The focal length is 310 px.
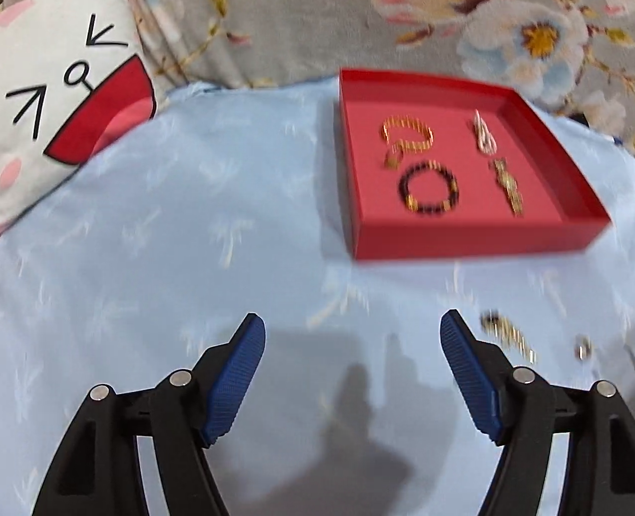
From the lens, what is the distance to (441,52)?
0.349 m

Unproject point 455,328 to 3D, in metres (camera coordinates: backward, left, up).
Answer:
(-0.095, -0.046, -0.025)

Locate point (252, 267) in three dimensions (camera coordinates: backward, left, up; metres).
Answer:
(-0.218, 0.047, -0.007)

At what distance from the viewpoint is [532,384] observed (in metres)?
0.061

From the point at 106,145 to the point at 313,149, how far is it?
281 millimetres

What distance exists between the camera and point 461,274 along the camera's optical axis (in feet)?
0.694

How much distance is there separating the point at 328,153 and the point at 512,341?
240 mm

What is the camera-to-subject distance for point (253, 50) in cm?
37.8

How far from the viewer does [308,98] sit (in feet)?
1.223

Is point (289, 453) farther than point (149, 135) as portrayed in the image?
No

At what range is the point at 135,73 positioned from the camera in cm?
31.3

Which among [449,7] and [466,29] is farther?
[466,29]

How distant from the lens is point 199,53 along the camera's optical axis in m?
0.383

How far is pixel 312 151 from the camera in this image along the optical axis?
301 mm

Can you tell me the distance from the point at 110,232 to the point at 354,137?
0.265 meters

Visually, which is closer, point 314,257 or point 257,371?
point 257,371

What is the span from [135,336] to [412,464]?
0.186 m

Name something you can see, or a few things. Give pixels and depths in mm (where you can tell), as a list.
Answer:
- small ring (391, 157)
- gold watch-like band (508, 186)
- pale blue cloth (174, 234): 238 mm
- cat-face cushion (49, 109)
- red tray (471, 239): 196 mm
- gold bracelet (407, 133)
